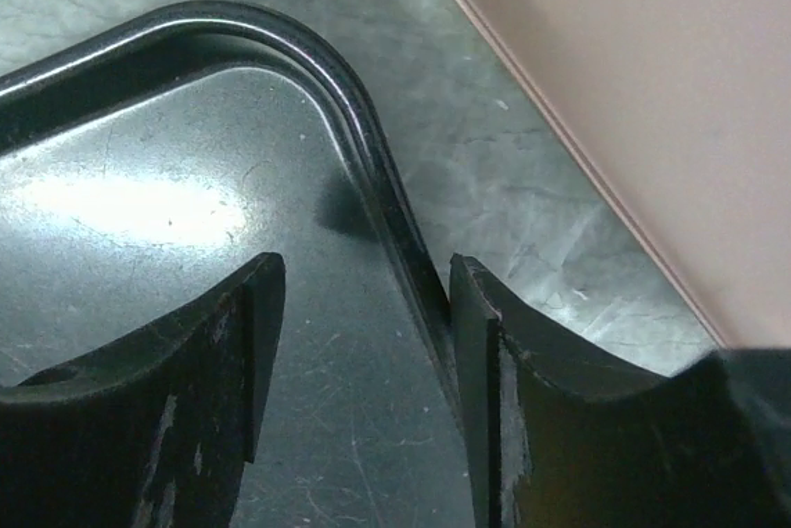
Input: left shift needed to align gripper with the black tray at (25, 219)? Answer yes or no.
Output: yes
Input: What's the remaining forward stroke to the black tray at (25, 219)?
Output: 0.027 meters in the pointing direction.
